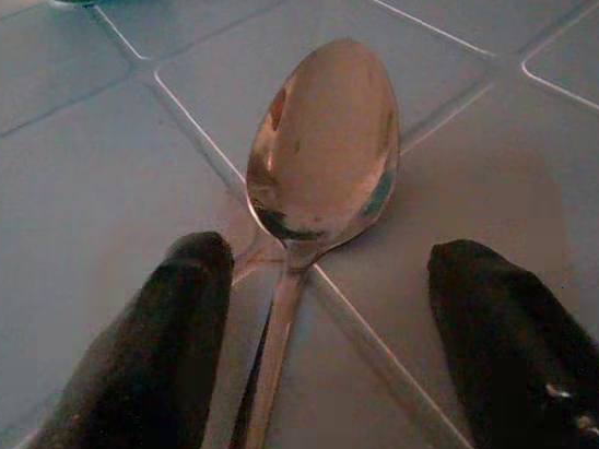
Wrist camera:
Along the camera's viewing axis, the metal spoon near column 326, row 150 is 0.120 m out.
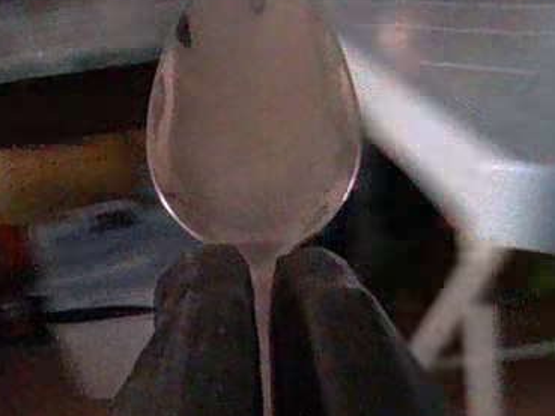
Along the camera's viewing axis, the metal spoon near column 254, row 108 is 0.122 m out.
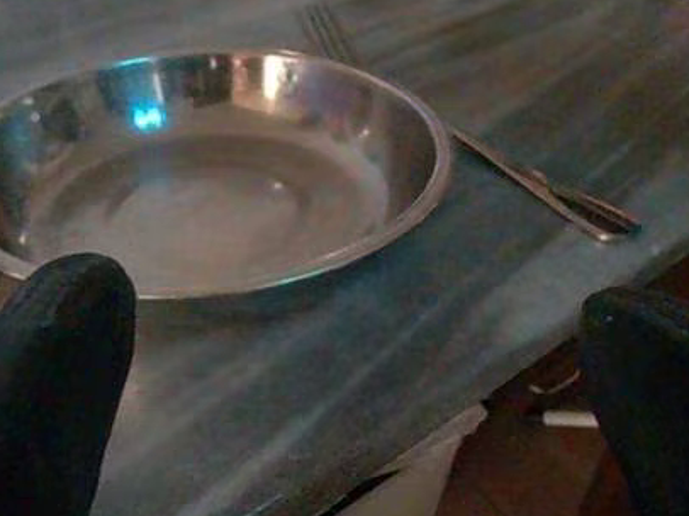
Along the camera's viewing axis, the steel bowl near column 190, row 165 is 0.256 m out.
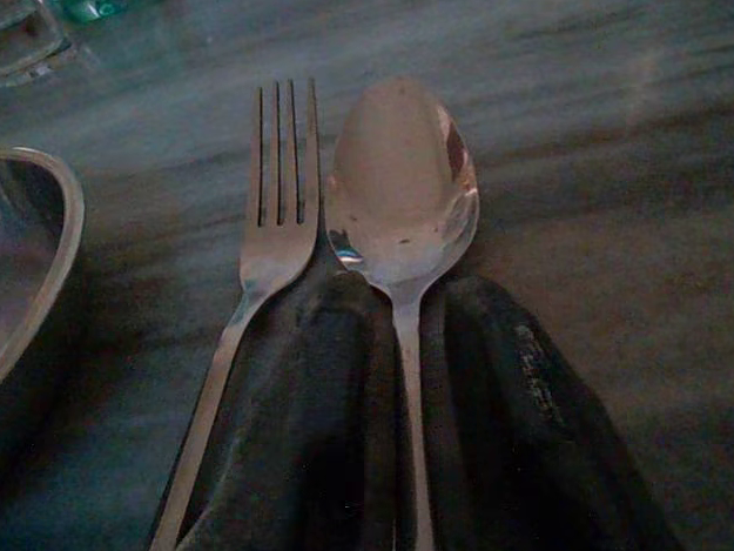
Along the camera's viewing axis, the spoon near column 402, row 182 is 0.125 m out.
